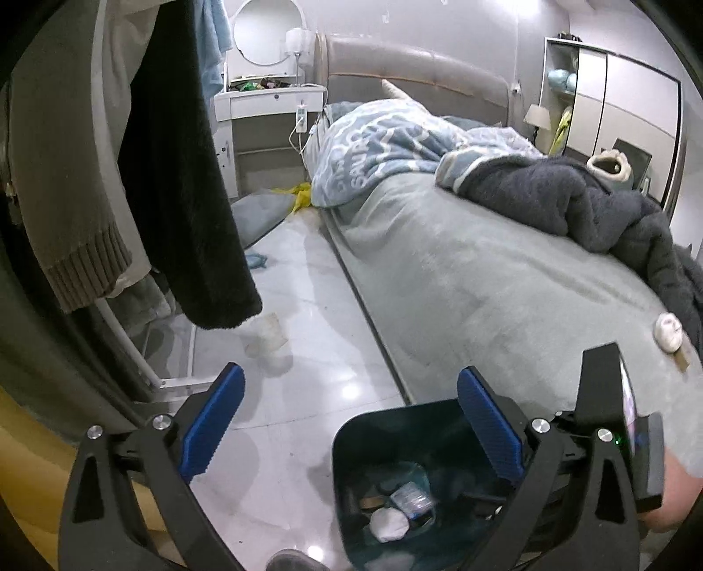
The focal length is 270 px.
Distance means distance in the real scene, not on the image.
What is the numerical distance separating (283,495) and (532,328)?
0.537 metres

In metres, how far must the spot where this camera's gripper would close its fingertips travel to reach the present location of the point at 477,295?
0.269

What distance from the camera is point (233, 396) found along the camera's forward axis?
0.098 m

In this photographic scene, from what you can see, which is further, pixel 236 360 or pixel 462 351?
pixel 236 360

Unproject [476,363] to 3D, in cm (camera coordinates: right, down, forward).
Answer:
(16.9, 9.7, 32.2)

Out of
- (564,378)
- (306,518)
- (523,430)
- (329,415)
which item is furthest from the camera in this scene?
(329,415)

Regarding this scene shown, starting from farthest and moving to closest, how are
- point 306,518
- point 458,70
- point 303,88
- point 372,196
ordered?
point 458,70
point 303,88
point 372,196
point 306,518

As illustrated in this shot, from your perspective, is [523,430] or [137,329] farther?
[137,329]

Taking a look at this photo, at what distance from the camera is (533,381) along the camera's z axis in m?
0.236

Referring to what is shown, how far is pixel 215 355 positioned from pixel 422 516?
0.650m

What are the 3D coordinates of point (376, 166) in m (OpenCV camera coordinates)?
(0.070, -0.314, 0.629)

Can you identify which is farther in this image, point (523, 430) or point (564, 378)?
point (564, 378)

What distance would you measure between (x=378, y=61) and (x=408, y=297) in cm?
150.8

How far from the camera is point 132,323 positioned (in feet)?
1.434

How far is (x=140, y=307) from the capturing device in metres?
0.460

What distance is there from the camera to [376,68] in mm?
1172

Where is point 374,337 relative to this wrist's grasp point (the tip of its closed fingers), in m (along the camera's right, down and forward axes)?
(0.073, 0.100, 0.632)

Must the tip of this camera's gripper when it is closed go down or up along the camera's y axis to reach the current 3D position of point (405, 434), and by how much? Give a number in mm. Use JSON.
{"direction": "down", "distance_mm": 189}

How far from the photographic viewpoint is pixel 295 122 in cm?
128.7

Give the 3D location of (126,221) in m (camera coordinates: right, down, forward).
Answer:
(-0.234, -0.073, 0.205)

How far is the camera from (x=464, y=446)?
35.2 centimetres

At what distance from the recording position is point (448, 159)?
452 mm

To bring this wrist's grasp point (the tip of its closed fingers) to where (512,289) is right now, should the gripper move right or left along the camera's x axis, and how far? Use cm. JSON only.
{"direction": "right", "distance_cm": 20.6}

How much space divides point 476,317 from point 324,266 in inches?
29.25

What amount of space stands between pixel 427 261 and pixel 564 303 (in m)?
0.238

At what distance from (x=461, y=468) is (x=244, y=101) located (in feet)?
5.138

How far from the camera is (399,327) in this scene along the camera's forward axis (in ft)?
1.793
